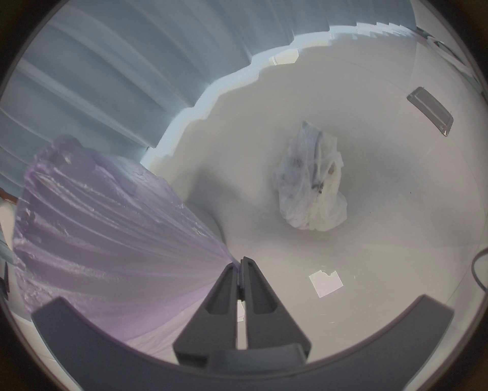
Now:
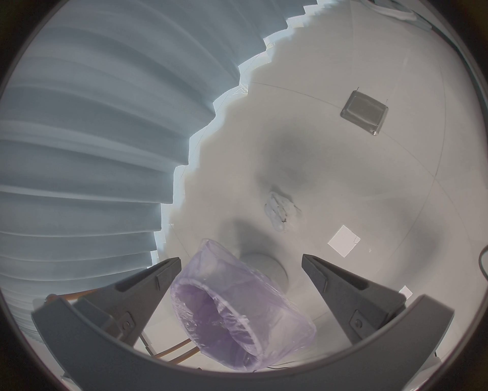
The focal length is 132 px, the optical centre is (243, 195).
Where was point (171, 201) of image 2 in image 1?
[154, 144]
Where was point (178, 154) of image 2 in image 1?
[187, 87]
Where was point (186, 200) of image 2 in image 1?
[171, 148]
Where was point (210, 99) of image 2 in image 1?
[251, 45]
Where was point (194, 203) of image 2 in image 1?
[177, 151]
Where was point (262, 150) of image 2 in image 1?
[299, 96]
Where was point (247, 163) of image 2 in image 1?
[270, 108]
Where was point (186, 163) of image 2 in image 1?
[192, 102]
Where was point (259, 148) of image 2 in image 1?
[295, 94]
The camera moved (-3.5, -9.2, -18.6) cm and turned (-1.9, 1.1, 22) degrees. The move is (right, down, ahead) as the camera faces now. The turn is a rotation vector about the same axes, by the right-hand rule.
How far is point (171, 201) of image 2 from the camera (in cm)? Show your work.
In image 1: (154, 144)
Lens distortion: too large to triangulate
Depth by eye ≈ 58.5 cm
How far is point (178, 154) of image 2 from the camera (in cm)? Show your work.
In image 1: (187, 87)
Lens distortion: too large to triangulate
Depth by eye ≈ 49.7 cm
